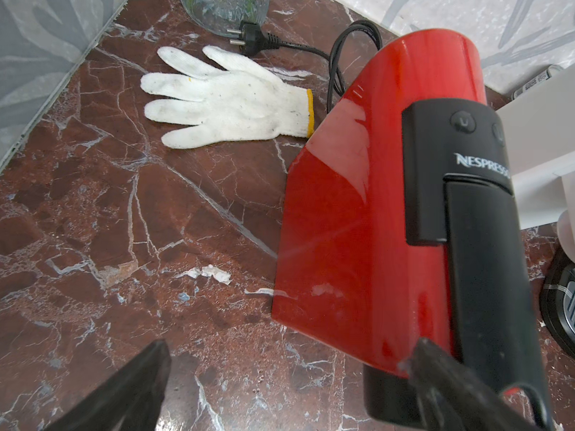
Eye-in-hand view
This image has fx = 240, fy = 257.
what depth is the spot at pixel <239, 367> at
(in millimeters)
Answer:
245
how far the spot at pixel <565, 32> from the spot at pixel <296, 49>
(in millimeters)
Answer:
464
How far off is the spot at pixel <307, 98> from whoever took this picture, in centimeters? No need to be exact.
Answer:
34
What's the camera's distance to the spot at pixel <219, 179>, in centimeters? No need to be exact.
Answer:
29
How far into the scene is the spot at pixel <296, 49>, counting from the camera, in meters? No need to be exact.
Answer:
0.37
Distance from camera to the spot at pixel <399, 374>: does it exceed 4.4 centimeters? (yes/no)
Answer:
Yes
